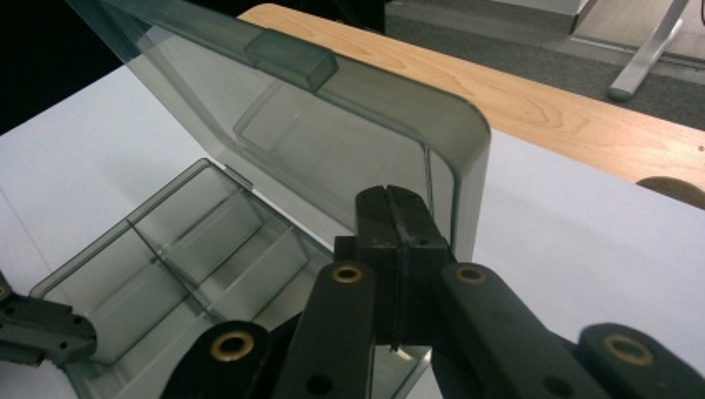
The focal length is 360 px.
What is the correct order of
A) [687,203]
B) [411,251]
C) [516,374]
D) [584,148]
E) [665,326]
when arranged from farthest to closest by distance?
1. [584,148]
2. [687,203]
3. [665,326]
4. [411,251]
5. [516,374]

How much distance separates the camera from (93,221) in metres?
0.291

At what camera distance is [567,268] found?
0.213 meters

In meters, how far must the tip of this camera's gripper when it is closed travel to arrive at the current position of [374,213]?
0.018

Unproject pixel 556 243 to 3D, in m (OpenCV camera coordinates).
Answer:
(0.127, 0.028, 0.224)

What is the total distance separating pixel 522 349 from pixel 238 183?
0.210 metres

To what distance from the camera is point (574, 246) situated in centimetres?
22.1

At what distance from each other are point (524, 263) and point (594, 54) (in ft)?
4.496

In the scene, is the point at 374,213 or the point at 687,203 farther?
the point at 687,203

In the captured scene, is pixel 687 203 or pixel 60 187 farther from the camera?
pixel 60 187

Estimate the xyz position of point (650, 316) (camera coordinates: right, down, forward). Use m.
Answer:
(0.160, 0.063, 0.191)

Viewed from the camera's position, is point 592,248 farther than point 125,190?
No

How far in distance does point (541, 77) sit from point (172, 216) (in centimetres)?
129.0

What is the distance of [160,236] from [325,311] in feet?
0.749

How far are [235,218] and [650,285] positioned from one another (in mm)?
249

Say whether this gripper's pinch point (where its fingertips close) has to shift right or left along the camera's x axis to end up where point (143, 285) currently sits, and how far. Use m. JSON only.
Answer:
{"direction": "left", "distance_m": 0.128}

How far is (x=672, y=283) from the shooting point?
0.655ft

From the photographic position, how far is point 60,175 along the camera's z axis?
0.331m

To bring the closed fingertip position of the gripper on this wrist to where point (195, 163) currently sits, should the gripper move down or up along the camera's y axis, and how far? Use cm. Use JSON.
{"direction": "up", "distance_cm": 3.1}

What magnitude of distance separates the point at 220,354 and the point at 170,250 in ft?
0.590

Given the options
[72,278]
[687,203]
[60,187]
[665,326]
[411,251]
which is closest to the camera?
[411,251]

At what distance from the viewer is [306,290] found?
0.746 feet

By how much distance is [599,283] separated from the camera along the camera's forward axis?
20.5 cm

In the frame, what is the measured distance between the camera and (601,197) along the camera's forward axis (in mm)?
238

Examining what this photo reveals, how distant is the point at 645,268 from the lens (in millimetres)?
207

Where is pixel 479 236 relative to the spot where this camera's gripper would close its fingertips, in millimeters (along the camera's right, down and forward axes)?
(74, 18, 121)

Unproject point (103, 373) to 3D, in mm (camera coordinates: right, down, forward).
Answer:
(-141, 99, 204)
